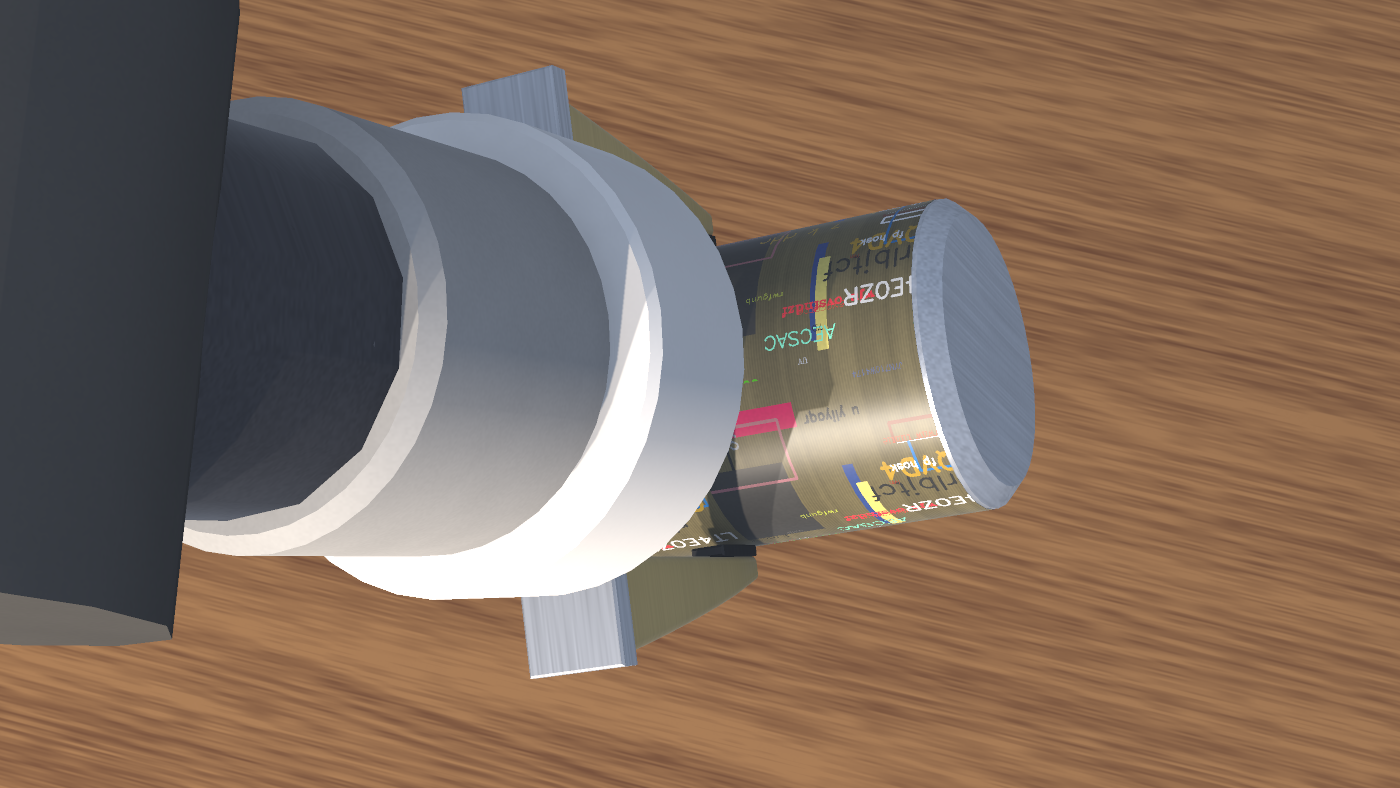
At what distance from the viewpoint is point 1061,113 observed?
70.0 centimetres

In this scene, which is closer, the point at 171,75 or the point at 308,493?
the point at 171,75

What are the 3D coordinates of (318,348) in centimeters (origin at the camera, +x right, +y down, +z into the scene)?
(-5.2, -0.6, 31.7)

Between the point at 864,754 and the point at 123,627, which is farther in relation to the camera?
the point at 864,754

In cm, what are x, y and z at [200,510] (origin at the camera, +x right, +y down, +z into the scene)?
(-7.1, 1.6, 33.0)

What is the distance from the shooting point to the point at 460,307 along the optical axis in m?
0.340

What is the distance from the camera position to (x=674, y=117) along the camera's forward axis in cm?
70.3

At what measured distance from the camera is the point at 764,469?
1.567 feet

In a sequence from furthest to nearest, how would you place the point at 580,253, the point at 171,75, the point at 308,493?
the point at 580,253, the point at 308,493, the point at 171,75

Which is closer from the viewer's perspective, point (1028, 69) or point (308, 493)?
point (308, 493)

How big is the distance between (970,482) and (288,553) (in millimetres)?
168

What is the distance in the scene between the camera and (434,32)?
0.711m

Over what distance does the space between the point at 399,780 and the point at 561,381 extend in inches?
12.66

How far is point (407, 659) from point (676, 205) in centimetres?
28.9

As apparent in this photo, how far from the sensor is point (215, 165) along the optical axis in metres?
0.285

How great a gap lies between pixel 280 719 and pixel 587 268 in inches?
12.79

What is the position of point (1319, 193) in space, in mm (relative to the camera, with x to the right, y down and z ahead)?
(184, -60, 692)

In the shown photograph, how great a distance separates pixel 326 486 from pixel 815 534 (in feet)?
0.580

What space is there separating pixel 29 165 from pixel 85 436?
3.1 cm

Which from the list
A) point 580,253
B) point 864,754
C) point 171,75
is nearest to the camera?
point 171,75

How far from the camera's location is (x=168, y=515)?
0.899ft

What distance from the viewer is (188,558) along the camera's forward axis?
0.679 metres

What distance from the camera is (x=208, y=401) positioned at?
0.300 meters
